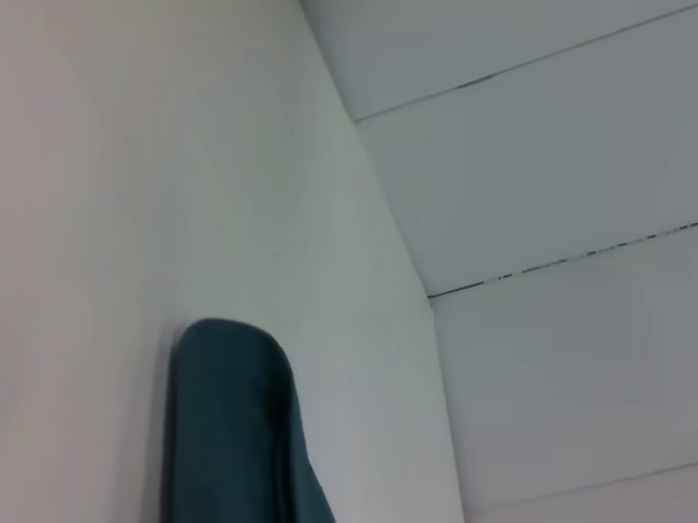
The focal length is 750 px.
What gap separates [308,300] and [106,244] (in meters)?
0.277

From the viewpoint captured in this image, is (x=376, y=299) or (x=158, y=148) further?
(x=376, y=299)

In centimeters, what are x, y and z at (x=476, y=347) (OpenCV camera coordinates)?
(19.9, 13.5, 118.2)

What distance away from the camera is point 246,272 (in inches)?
18.39

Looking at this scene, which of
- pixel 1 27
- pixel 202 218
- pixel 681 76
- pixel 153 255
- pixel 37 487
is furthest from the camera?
pixel 681 76

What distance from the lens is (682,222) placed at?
3.833 feet

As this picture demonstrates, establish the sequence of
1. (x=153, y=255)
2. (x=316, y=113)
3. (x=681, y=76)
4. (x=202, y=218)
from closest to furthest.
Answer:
1. (x=153, y=255)
2. (x=202, y=218)
3. (x=316, y=113)
4. (x=681, y=76)

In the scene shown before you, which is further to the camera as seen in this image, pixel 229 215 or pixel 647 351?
pixel 647 351

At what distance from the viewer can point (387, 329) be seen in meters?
0.849

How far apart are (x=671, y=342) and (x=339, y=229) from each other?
57.7cm

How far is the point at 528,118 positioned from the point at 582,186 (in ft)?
0.512

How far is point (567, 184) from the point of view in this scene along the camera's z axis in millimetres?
1112

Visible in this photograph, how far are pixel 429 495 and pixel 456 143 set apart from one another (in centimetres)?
48.1

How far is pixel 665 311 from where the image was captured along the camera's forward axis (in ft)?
3.619

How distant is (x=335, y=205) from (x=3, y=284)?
0.536 meters

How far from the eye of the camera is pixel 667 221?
1.166 meters

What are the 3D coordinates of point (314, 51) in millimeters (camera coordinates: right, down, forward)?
(-41, -250, 895)

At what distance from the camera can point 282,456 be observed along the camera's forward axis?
1.375ft

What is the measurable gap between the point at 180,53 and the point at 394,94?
561 millimetres

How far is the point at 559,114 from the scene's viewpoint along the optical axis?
1.029m

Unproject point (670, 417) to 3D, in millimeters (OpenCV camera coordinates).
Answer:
(421, 204, 1005)

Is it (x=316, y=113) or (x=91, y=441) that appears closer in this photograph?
(x=91, y=441)

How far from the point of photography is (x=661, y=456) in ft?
3.201
